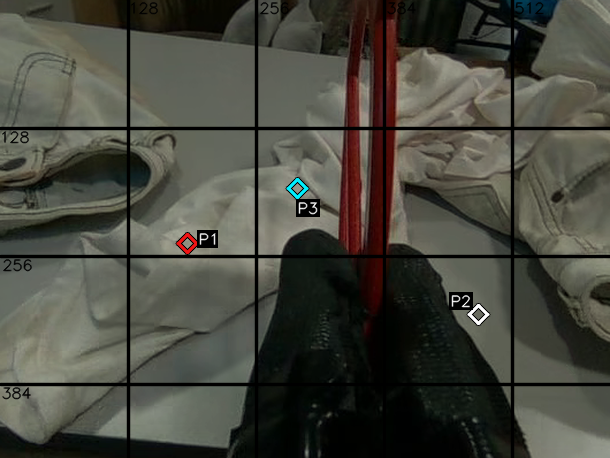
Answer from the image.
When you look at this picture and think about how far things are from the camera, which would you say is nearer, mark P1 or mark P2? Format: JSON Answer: {"estimate": "mark P1"}
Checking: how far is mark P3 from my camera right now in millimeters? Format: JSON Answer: {"estimate_mm": 321}
